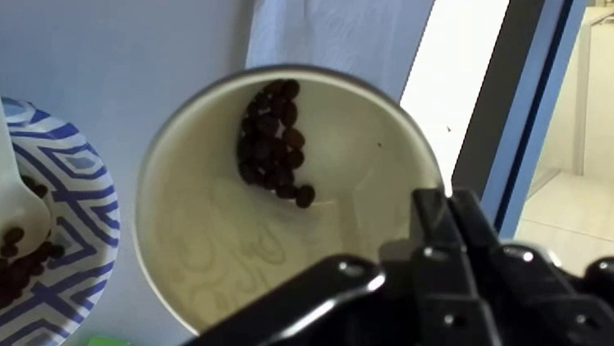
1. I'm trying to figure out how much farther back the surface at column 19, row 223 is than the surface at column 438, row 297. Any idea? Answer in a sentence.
Relative to the camera, the surface at column 19, row 223 is deeper than the surface at column 438, row 297 by 24.4cm.
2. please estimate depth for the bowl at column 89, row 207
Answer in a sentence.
In this image, the depth of the bowl at column 89, row 207 is roughly 35.3cm.
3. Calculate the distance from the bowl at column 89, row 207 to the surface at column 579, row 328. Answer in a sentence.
The straight-line distance between the bowl at column 89, row 207 and the surface at column 579, row 328 is 30.9cm.
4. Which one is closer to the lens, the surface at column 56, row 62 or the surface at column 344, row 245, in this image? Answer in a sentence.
Of the surface at column 344, row 245 and the surface at column 56, row 62, the one nearer the lens is the surface at column 344, row 245.
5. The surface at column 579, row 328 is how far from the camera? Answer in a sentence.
The estimated depth of the surface at column 579, row 328 from the camera is 9.4cm.
